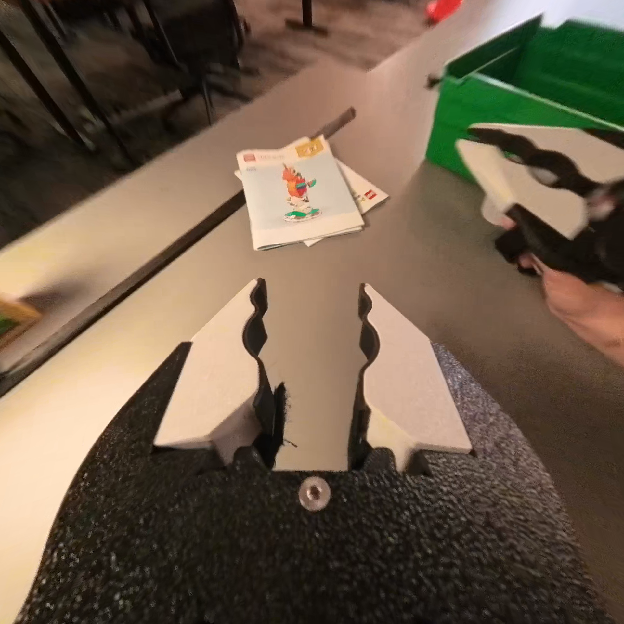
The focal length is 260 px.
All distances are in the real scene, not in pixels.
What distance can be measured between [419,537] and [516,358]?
247 millimetres

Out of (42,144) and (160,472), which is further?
(42,144)

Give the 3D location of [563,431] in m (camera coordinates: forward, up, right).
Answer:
(0.203, -0.092, 0.195)

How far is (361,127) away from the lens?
412 mm

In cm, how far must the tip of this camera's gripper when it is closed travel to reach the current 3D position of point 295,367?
10.4

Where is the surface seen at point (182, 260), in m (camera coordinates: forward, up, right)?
(0.294, 0.057, -0.145)

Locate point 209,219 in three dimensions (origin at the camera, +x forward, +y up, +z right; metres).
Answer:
(0.324, 0.114, -0.127)

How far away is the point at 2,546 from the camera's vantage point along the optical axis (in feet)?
0.587

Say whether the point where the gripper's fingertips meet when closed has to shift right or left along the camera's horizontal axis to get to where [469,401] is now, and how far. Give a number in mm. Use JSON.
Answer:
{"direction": "right", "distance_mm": 43}

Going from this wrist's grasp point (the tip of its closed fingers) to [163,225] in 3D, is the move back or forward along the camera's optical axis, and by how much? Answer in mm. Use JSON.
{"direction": "forward", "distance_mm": 170}

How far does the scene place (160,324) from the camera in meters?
0.257

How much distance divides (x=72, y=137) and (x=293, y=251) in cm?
237.4

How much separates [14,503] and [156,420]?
0.243 metres

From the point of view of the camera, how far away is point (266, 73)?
221.5 centimetres

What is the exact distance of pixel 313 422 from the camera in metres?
0.211

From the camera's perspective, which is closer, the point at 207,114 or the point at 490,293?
the point at 490,293

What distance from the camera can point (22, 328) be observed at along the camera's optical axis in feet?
0.834

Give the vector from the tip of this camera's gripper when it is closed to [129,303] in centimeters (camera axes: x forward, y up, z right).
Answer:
(11.7, -0.7, -18.8)

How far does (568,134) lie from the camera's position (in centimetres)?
17.5

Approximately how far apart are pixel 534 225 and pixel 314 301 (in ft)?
0.584

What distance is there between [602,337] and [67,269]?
51.8 centimetres

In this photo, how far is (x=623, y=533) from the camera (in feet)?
0.569

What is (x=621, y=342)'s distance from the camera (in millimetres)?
199

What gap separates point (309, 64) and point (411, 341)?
3.077 m

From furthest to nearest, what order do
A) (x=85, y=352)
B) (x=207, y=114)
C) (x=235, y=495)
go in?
(x=207, y=114), (x=85, y=352), (x=235, y=495)

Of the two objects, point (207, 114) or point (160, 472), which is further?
point (207, 114)

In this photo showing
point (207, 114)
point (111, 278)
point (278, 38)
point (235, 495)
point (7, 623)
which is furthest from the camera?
point (278, 38)
